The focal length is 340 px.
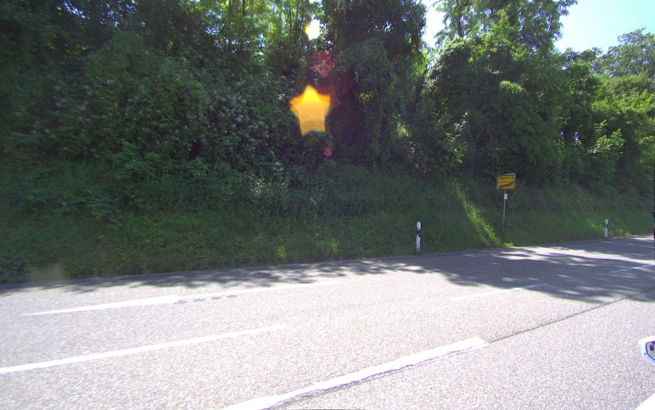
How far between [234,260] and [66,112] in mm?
6651

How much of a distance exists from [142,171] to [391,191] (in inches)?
368

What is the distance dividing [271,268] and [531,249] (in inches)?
401

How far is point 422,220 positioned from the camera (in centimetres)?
1347

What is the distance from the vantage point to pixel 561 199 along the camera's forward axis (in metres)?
20.7

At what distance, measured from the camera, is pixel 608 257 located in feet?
36.2

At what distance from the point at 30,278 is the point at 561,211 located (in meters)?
24.2

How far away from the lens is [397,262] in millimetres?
9986

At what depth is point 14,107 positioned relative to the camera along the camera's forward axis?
902 centimetres

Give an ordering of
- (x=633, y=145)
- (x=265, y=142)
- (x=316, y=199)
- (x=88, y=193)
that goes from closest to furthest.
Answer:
1. (x=88, y=193)
2. (x=316, y=199)
3. (x=265, y=142)
4. (x=633, y=145)

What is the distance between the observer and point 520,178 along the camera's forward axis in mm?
21408

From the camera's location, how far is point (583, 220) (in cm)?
2035

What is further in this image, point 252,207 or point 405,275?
point 252,207

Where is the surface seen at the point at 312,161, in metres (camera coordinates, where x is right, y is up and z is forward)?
(-0.75, 1.87, 14.36)

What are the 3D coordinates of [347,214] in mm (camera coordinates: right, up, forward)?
(642, -256, 12624)

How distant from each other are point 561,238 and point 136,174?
62.1 ft

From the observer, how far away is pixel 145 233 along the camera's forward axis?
892 cm

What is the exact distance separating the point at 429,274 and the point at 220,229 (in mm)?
5926

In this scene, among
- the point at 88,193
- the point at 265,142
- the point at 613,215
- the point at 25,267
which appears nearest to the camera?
the point at 25,267

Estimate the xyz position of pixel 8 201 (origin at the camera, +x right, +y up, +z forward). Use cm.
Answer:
(-768, 14, 802)

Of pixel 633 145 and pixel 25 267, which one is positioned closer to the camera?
pixel 25 267

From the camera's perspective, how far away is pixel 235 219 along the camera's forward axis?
10490 mm
